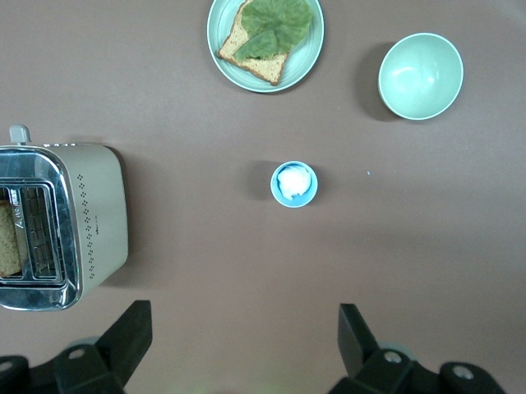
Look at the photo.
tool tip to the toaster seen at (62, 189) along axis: 0.29 m.
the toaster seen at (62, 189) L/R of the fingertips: Left.
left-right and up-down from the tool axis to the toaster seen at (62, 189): 0.28 m left and 0.05 m up.
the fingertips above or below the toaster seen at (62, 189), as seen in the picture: Below.
